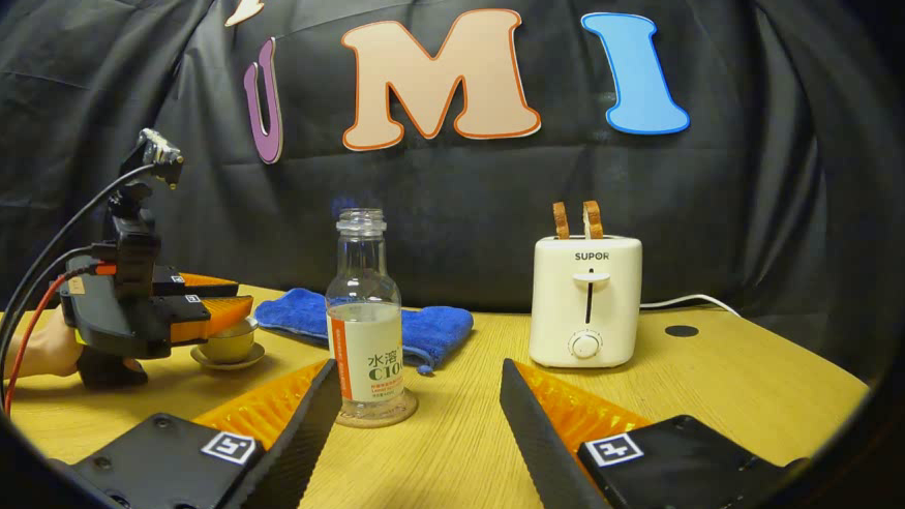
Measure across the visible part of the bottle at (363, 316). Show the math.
Real span ≈ 6.4 cm
Endpoints: (326, 320), (402, 313)
Span in pixels = √((402 - 326)² + (320 - 313)²) = 76 px
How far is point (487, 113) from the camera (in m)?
0.562
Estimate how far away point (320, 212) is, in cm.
69.9
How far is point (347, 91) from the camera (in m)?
0.644
